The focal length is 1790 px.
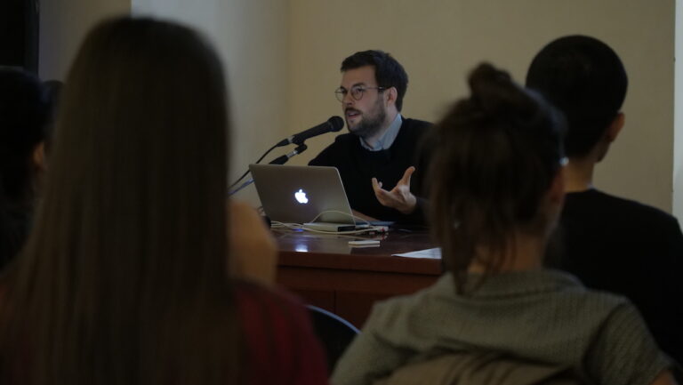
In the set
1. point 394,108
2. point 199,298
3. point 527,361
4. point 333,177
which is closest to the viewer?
point 199,298

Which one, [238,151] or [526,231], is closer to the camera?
[526,231]

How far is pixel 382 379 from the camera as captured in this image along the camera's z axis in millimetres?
2205

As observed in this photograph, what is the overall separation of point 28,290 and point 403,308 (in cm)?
70

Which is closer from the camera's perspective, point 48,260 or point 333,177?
point 48,260

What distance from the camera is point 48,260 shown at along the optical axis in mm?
1577

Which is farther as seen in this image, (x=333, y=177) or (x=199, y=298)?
(x=333, y=177)

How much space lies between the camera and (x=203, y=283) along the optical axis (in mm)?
1547

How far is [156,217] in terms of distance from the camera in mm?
1543

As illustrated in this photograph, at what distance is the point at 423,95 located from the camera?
336 inches

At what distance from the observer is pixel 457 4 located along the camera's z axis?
8437 mm

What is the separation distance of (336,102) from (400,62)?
1.85 feet

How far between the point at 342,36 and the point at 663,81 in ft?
6.46

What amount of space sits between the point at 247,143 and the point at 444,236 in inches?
259

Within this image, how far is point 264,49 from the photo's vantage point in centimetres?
898

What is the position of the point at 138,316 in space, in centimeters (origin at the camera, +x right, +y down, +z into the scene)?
(-18, 11, 157)

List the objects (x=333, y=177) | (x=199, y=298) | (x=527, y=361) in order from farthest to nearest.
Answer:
(x=333, y=177) > (x=527, y=361) > (x=199, y=298)

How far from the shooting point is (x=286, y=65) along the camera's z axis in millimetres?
9305

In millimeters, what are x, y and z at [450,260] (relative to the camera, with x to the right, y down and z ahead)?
(131, 81, 2139)

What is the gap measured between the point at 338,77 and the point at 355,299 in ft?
14.2

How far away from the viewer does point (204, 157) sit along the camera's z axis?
61.6 inches

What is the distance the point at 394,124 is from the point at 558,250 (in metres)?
5.20

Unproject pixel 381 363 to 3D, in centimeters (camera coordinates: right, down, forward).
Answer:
(5, 21, 221)
